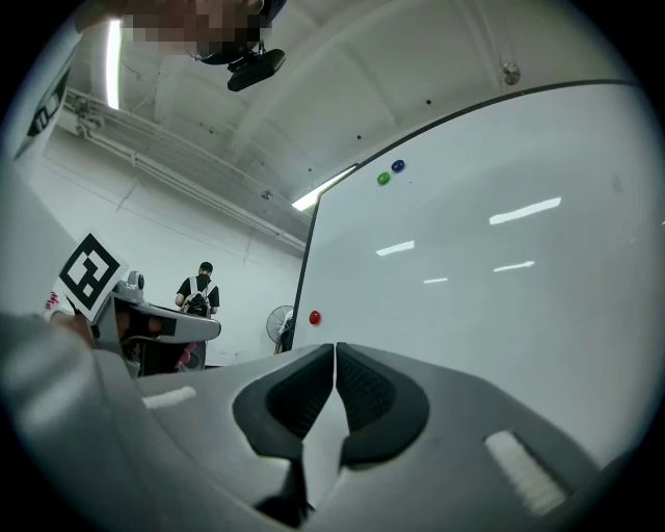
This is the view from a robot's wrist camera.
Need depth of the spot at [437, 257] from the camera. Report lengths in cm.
18.1 cm.
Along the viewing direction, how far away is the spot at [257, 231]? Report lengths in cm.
297.2 cm.
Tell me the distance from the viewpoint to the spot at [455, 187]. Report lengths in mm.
183 mm.
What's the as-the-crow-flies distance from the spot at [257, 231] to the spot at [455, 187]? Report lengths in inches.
131.3 in.
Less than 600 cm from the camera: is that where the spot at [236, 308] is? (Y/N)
Y.
